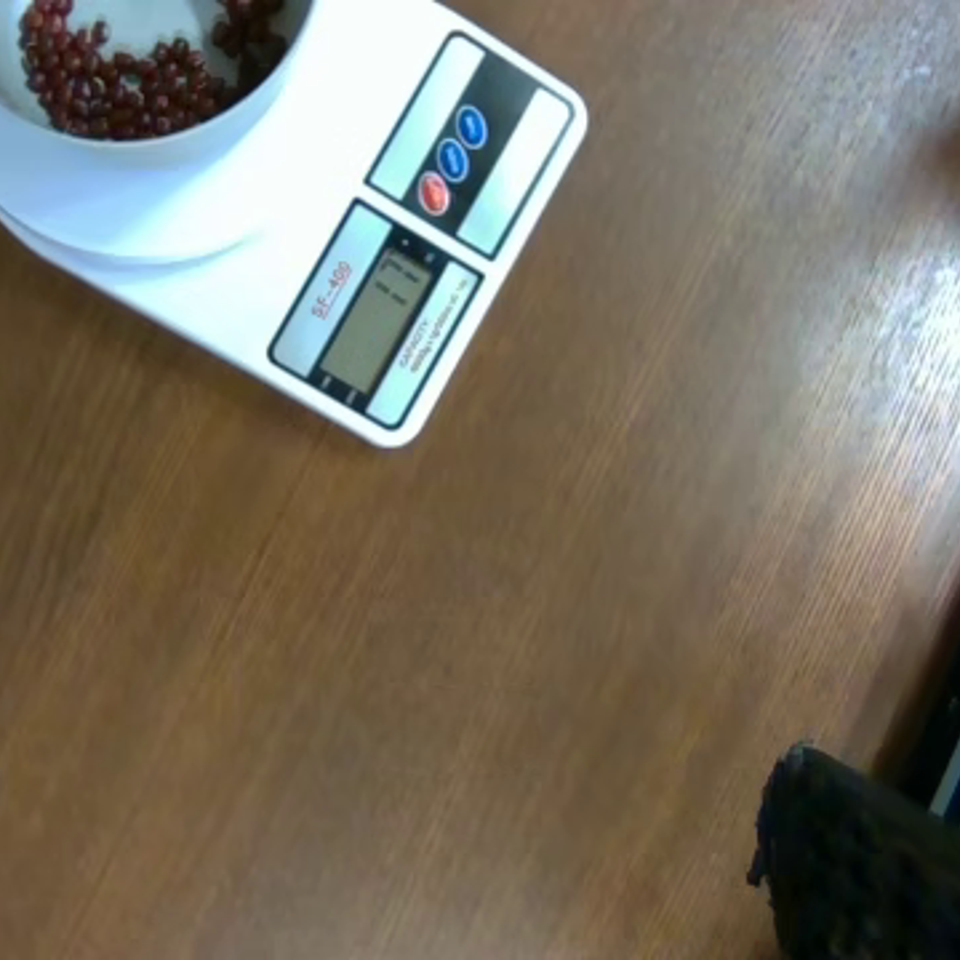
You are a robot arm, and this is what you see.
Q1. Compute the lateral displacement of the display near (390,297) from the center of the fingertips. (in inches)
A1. right: 0.3 inches

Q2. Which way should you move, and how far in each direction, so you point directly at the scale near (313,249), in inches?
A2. left: 0.8 inches; up: 0.4 inches

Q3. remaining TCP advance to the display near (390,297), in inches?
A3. roughly 9.6 inches

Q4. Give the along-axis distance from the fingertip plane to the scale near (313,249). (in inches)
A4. roughly 9.7 inches

